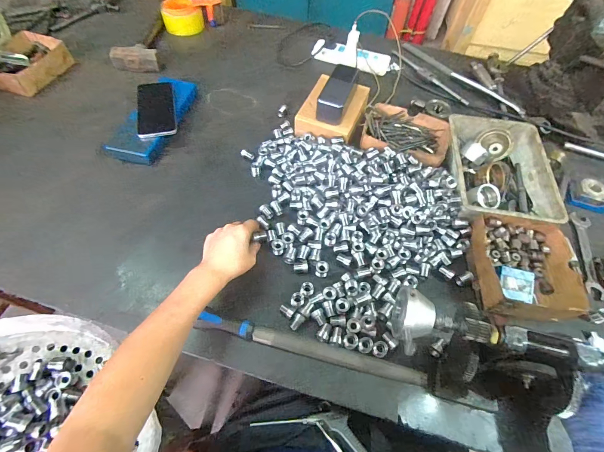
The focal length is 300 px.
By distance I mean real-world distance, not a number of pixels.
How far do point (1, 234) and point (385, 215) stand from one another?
74.0cm

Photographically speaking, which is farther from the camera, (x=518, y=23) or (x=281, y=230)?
(x=518, y=23)

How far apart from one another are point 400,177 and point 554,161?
1.197 feet

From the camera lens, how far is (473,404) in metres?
0.409

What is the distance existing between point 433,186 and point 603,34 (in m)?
0.624

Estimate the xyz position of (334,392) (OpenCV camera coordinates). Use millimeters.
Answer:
(45, 230, 419)

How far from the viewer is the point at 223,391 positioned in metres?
0.920

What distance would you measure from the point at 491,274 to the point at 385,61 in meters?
0.619

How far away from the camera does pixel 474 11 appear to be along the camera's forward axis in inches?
67.43

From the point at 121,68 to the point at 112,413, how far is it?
0.802 metres

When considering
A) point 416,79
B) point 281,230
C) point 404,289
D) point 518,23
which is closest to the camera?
point 404,289

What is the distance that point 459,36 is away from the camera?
1837 millimetres

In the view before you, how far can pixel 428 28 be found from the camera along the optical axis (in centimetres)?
212.8

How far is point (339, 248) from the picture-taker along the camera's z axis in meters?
0.513

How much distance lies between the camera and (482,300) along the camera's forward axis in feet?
1.611

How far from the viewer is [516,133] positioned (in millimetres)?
641

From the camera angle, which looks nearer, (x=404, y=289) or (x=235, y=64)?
(x=404, y=289)

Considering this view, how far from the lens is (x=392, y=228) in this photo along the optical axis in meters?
0.536

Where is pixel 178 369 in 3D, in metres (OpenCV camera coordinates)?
(-0.378, 0.440, 0.931)

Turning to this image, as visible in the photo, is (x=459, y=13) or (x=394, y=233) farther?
(x=459, y=13)

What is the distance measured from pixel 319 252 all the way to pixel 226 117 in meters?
0.409

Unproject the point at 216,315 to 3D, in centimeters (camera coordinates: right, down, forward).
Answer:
(-12.3, 12.9, 43.8)

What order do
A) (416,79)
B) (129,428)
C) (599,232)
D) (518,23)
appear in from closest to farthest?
(129,428)
(599,232)
(416,79)
(518,23)
